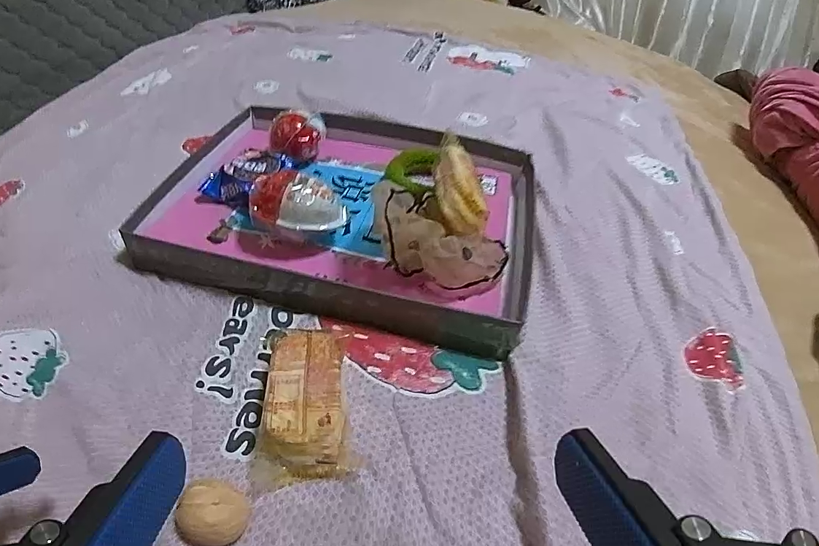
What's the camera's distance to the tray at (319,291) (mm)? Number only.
288
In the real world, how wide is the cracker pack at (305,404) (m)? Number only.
0.042
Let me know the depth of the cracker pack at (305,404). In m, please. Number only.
0.217
